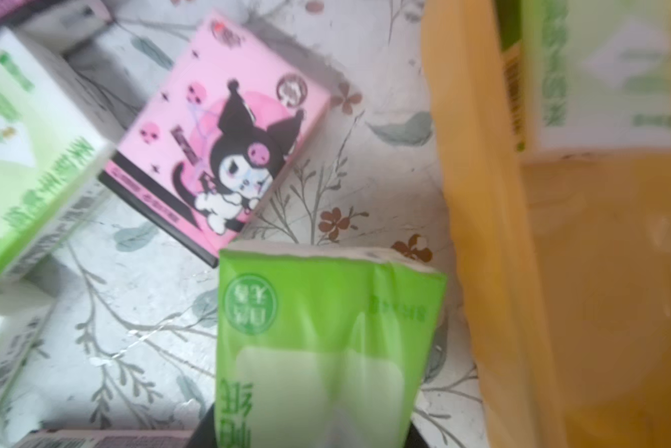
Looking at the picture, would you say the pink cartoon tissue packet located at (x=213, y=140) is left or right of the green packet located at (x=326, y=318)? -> left
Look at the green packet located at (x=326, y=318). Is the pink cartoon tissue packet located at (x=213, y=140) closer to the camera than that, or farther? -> farther
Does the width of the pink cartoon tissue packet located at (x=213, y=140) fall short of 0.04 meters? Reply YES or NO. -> NO
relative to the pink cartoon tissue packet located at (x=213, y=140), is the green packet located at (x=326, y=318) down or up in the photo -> down
